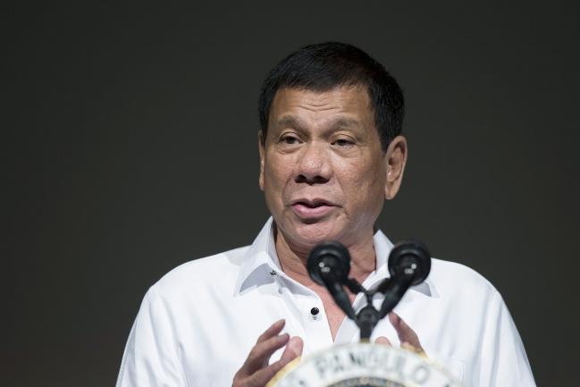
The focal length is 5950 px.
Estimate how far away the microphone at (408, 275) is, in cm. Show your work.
Edges: (404, 241), (381, 319)
Real size across the line of sight: about 8.3 cm
Size in the image = sqrt((404 - 381)^2 + (319 - 241)^2) = 81 px
Depth = focal length * real size / size in the image = 5950 * 8.3 / 81 = 609.7 cm
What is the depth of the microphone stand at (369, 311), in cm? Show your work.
Edges: (330, 286), (411, 286)
Real size across the line of sight: about 8.4 cm
Size in the image = 411 - 330 = 81 px
Depth = focal length * real size / size in the image = 5950 * 8.4 / 81 = 617.0 cm
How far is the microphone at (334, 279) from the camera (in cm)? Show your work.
Edges: (340, 243), (347, 316)
Real size across the line of sight: about 7.5 cm
Size in the image = sqrt((347 - 340)^2 + (316 - 243)^2) = 73 px
Depth = focal length * real size / size in the image = 5950 * 7.5 / 73 = 611.3 cm
